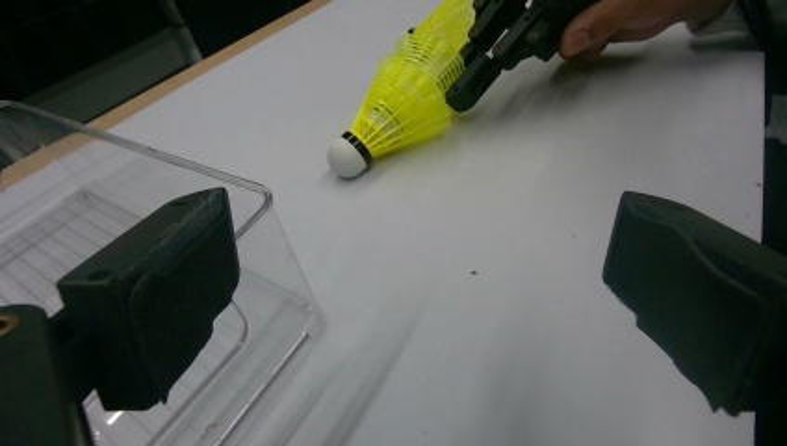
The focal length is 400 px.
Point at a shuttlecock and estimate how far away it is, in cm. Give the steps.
Location: (405, 112)
Opposite edges: (376, 71), (449, 116)
Size in pixels = √((449 − 376)² + (116 − 71)²) = 86 px
Real size ≈ 5.8 cm
Distance from the camera = focal length × real size ÷ size in pixels = 400 × 5.8 ÷ 86 = 27.0 cm
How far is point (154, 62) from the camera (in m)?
1.598
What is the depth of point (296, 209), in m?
0.261
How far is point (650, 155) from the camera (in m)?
0.244
